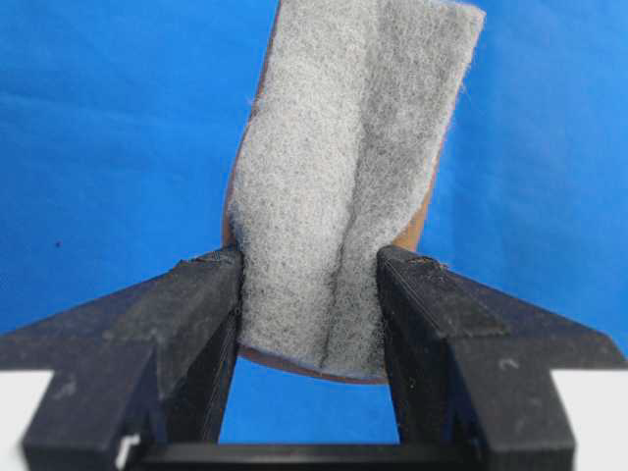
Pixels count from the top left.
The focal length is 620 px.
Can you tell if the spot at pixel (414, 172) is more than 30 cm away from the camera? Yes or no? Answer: no
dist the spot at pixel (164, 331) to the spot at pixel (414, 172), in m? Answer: 0.068 m
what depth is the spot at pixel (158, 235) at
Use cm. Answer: 28.9 cm
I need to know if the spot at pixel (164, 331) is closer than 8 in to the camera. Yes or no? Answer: yes
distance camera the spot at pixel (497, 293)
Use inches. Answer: 4.5 in
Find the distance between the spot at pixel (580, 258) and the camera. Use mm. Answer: 307 mm
